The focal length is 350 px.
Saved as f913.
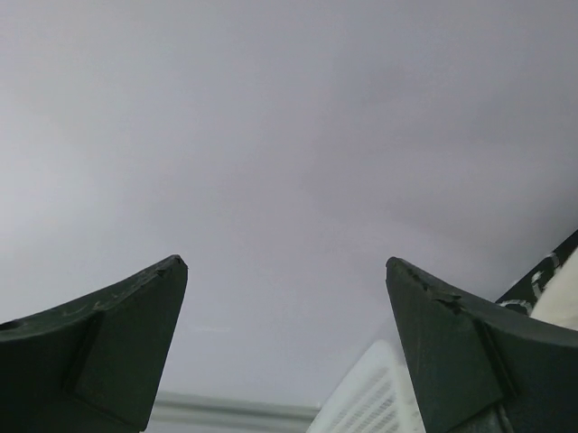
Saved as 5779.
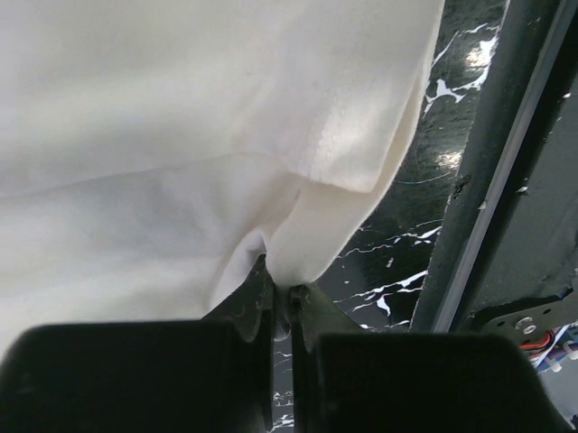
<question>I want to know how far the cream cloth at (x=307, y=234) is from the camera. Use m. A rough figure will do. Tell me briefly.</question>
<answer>Roughly 0.13 meters from the viewpoint.</answer>
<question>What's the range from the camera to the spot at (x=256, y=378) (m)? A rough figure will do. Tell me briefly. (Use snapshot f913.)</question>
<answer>The camera is 0.44 meters from the spot at (x=256, y=378).</answer>
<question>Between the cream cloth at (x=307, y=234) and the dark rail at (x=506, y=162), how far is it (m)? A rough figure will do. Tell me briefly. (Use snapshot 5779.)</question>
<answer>The distance is about 0.13 meters.</answer>
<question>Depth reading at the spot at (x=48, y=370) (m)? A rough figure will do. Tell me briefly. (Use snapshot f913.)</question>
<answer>I'd estimate 0.07 meters.</answer>
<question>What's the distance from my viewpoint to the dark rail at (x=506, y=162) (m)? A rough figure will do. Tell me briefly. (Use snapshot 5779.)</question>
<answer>Its depth is about 0.19 meters.</answer>
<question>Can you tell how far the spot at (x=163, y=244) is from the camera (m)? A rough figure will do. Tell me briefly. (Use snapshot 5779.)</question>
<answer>Maybe 0.15 meters.</answer>
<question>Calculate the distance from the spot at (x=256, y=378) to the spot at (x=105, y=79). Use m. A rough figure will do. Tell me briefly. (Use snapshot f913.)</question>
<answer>0.38 meters or so.</answer>
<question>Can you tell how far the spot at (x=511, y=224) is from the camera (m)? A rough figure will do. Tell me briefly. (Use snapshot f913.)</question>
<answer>0.26 meters, roughly.</answer>
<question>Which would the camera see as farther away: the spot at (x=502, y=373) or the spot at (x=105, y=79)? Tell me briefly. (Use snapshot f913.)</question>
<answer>The spot at (x=105, y=79) sits farther back.</answer>
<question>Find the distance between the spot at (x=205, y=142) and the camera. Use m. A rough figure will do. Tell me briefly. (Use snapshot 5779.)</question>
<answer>That's 0.12 meters.</answer>
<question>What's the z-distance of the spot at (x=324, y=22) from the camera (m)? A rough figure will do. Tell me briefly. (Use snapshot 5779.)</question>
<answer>That's 0.11 meters.</answer>
